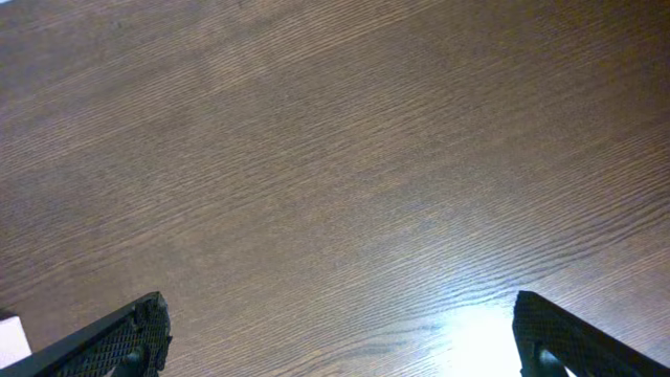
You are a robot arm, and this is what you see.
| depth reading for pixel [88, 185] | 298 mm |
| d(pixel [429, 104], pixel [601, 220]) | 196 mm |
| measured depth of pixel [601, 220] | 318 mm |
| distance camera to pixel [321, 21] | 317 mm |
| pixel [429, 104] range from camera | 317 mm |
| pixel [632, 266] z-depth | 316 mm |
| distance pixel [144, 145] to pixel [321, 21] | 198 mm |
